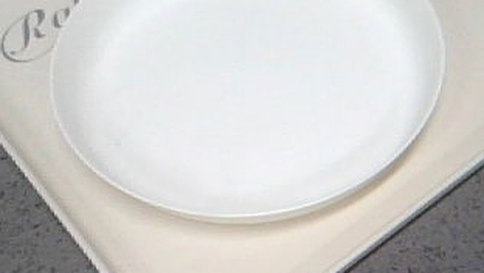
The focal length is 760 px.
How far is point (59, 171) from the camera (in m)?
0.35
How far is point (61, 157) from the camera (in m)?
0.35
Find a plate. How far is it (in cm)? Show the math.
Location: (248, 69)
Edge pixels: (51, 72), (442, 72)
Size in the image = 442 − 51 = 391 px
Real size ≈ 18.3 cm
Depth = focal length × real size ÷ size in the image = 760 × 18.3 ÷ 391 = 35.6 cm
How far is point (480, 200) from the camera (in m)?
0.33
